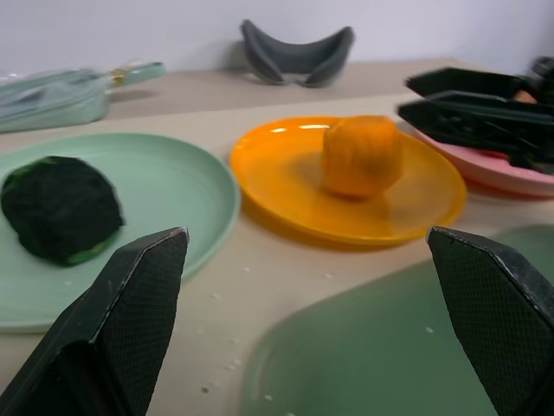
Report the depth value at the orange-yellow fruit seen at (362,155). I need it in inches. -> 10 in.
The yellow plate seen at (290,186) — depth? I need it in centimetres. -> About 28 cm.
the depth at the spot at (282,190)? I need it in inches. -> Looks like 11 in.
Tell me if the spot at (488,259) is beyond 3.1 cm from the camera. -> yes
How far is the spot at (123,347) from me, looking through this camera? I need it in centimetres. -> The depth is 6 cm.
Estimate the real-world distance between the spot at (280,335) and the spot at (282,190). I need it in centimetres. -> Around 13 cm, point to point.
